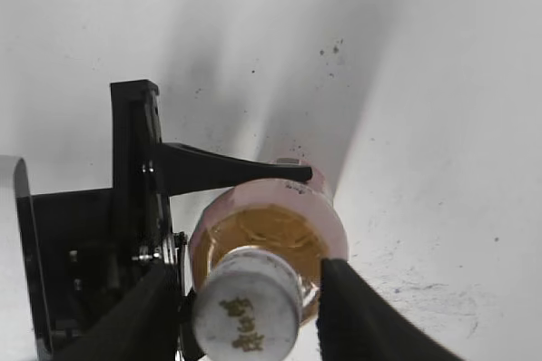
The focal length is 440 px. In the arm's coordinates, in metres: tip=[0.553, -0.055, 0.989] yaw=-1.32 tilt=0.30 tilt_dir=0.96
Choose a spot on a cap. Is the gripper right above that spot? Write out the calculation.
Cap: pixel (247, 314)
Spot straight below the gripper: (249, 294)
Error right in the picture: about 0.000 m
Error up in the picture: about -0.002 m
Picture right, in the arm's axes = (cos(yaw), sin(yaw)) = (cos(-1.32), sin(-1.32)) = (0.248, -0.969)
Picture up, in the arm's axes = (-sin(yaw), cos(yaw)) = (0.969, 0.248)
Move = error right * picture right + error up * picture up = 0.000 * (0.248, -0.969) + (-0.002) * (0.969, 0.248) = (-0.002, 0.000) m
Goal = tip + move = (0.553, -0.055) + (-0.002, 0.000) = (0.551, -0.055) m
Distance to move = sqrt((-0.002)^2 + 0.000^2) = 0.002 m
Lined up (within 0.02 m)? 0.002 < 0.02, so yes
